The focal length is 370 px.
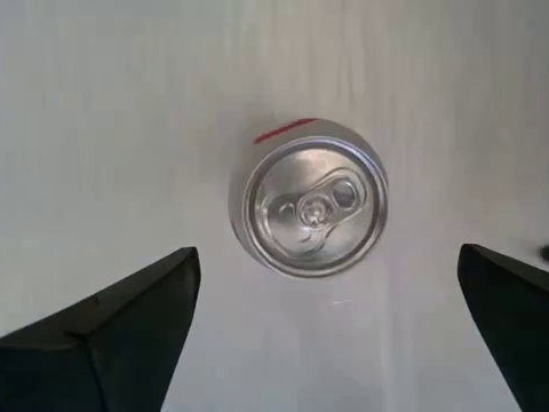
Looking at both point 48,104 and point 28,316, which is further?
point 28,316

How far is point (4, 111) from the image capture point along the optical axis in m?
0.24

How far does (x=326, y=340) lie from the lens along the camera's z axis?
286mm

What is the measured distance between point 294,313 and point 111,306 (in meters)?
0.22

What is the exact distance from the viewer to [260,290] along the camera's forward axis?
10.76 inches

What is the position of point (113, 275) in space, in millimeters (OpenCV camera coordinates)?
(-111, 48, 264)

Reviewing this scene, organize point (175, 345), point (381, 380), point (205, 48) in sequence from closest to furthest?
point (175, 345)
point (205, 48)
point (381, 380)

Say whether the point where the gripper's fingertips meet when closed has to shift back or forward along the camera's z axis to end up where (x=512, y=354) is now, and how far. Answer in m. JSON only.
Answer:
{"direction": "back", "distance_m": 0.026}

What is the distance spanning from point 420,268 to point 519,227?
3.36 inches

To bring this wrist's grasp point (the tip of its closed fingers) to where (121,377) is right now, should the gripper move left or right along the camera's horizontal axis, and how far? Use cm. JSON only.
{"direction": "left", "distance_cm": 4.5}

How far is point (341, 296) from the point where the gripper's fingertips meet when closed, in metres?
0.18

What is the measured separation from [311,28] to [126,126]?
0.442ft

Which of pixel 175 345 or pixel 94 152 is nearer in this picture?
pixel 175 345

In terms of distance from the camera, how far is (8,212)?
250 millimetres

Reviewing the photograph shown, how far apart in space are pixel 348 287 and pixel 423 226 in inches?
2.88

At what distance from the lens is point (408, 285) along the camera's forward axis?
0.28 metres

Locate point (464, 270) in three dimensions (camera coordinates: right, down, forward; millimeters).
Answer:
(54, 18, 102)

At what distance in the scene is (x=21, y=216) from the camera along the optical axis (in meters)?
0.25

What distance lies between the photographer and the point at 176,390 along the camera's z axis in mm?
286

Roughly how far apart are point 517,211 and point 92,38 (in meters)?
0.32

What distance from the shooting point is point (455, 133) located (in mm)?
257

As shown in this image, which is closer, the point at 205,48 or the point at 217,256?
the point at 205,48

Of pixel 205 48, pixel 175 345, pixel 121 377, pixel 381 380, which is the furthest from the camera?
pixel 381 380

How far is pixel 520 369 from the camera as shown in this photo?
0.08 meters

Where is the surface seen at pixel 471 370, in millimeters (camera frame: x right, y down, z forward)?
(167, 139, 302)

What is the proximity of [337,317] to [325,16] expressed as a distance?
0.700 feet

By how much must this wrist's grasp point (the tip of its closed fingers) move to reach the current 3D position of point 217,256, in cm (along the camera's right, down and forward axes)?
(-5.7, 1.7, 15.8)
